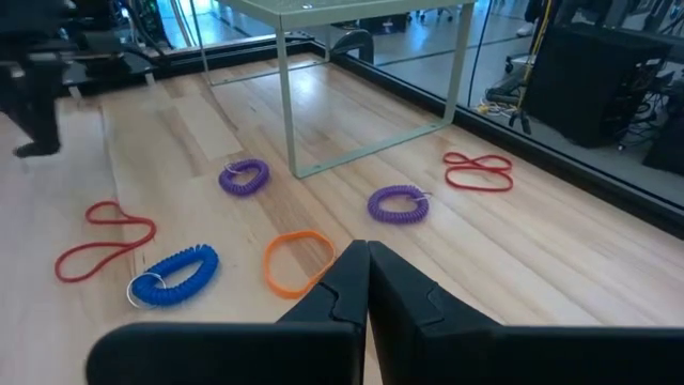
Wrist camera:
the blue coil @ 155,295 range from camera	23.0 cm
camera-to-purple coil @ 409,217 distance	29.6 cm
